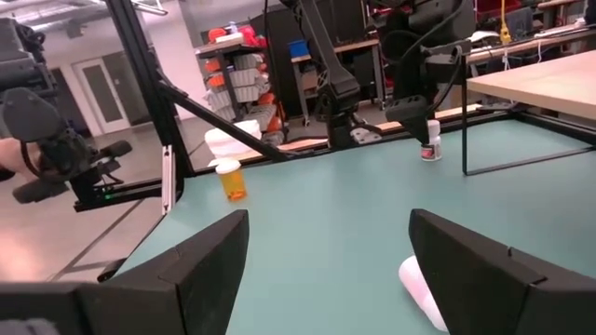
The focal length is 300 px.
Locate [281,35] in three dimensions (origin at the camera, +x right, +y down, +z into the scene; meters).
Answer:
(-0.213, -1.625, 3.653)

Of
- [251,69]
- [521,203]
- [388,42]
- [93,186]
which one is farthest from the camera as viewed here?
[251,69]

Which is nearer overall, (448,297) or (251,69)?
(448,297)

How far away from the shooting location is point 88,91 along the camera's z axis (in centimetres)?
424.5

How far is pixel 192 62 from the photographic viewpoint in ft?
16.07

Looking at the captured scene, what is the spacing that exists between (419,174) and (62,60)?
204.80 inches

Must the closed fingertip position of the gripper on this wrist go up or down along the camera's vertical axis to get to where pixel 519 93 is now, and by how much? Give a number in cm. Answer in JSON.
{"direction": "up", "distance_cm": 9.8}

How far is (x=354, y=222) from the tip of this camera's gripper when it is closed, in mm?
313

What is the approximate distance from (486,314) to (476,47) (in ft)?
8.48

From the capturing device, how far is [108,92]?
429.8cm

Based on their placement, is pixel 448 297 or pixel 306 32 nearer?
pixel 448 297

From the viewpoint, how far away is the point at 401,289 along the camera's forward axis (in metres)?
0.29

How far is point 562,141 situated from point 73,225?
3558 millimetres

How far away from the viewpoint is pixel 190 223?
50.9 centimetres

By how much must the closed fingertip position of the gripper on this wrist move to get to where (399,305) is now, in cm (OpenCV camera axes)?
(8.1, 10.6, 16.4)

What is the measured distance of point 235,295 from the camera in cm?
9.1

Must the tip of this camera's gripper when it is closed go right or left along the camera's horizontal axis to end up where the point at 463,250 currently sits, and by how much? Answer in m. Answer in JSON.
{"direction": "right", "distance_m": 0.031}

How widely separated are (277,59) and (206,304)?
3.93 metres

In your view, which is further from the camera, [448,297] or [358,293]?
[358,293]

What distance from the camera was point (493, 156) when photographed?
496 mm

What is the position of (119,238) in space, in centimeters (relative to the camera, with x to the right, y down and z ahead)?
(-145.0, 56.1, 241.2)

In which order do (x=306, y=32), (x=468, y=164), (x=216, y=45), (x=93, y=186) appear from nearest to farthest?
(x=468, y=164)
(x=306, y=32)
(x=93, y=186)
(x=216, y=45)

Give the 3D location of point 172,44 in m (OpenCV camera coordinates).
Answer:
(-2.030, -2.008, 4.799)

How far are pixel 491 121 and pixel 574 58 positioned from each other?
253 mm

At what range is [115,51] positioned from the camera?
4.17m

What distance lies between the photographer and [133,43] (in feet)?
1.87

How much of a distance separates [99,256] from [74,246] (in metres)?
0.43
